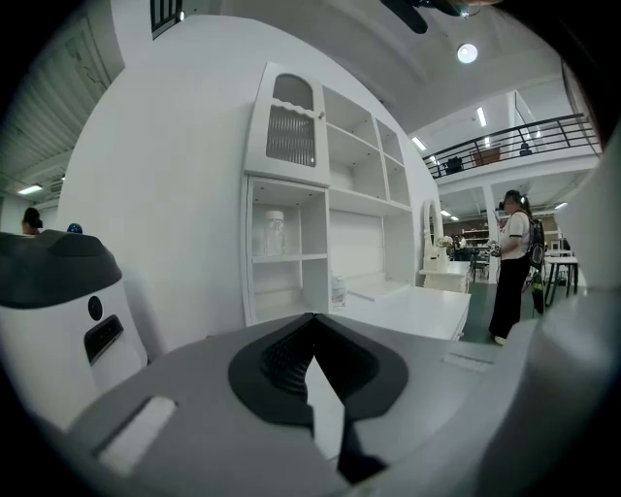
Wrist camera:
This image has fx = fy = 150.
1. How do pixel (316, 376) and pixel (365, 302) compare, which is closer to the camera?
pixel (316, 376)
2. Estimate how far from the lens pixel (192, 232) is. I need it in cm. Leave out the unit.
48.9
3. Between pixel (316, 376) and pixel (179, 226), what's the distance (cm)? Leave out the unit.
67.6
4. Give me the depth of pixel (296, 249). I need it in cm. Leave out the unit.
68.7
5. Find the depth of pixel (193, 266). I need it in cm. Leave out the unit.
49.0
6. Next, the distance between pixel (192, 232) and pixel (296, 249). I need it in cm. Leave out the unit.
45.4
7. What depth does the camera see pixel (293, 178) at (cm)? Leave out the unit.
43.0
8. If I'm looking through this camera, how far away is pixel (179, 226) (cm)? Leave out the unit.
46.4
